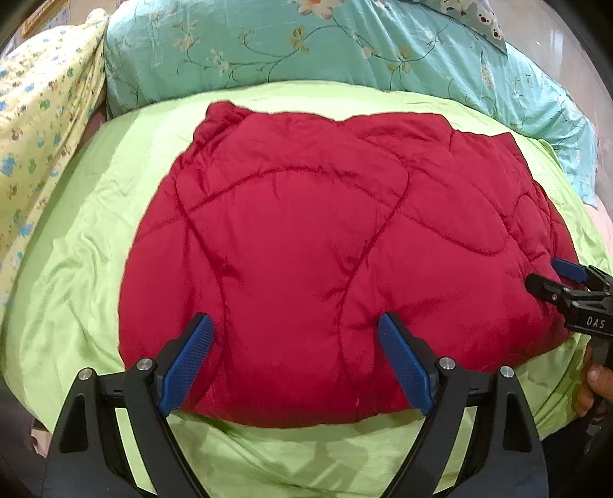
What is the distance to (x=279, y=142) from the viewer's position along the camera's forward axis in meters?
0.184

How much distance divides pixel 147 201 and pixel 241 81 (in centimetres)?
38.1

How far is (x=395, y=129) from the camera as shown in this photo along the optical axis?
20.7 cm

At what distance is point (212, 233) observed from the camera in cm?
14.3

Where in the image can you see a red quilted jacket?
(326, 268)

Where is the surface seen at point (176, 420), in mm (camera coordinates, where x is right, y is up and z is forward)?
(-96, -136, 138)

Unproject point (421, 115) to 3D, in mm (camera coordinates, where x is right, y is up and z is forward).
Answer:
(146, 158, 214)

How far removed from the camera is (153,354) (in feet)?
0.349

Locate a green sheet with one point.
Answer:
[88, 245]

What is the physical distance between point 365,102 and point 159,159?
424 millimetres

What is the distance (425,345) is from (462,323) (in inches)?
1.72

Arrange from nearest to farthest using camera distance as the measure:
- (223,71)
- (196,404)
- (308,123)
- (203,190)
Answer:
(196,404), (203,190), (308,123), (223,71)

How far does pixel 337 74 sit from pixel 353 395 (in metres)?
0.602

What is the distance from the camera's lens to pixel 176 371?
7.0 centimetres

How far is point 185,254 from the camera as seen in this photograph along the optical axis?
0.136 metres

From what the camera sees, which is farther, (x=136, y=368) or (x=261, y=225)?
(x=261, y=225)

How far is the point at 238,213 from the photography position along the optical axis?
14.5 cm

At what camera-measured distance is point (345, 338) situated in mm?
108

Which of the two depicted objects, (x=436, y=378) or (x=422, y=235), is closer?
(x=436, y=378)
